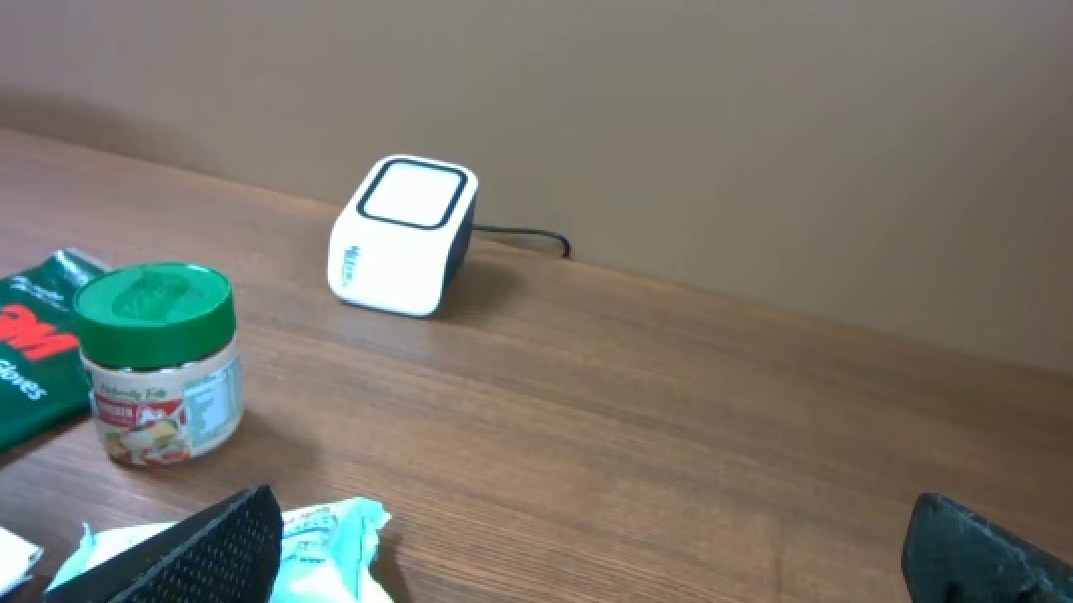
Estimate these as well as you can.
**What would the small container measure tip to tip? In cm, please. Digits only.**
10.1

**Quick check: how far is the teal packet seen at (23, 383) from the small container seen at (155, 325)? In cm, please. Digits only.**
11.2

